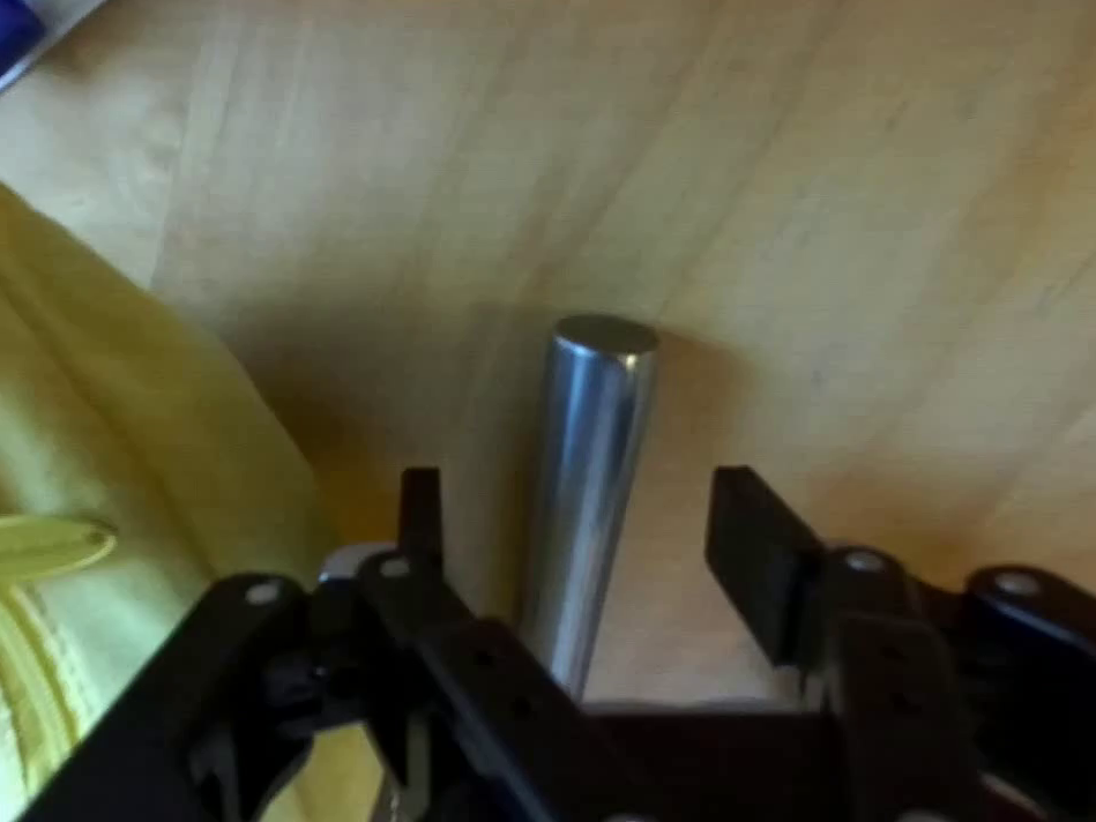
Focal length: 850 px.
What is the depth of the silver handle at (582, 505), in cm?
18.5
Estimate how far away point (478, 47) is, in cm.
15.5
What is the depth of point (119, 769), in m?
0.09
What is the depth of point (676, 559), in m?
0.20
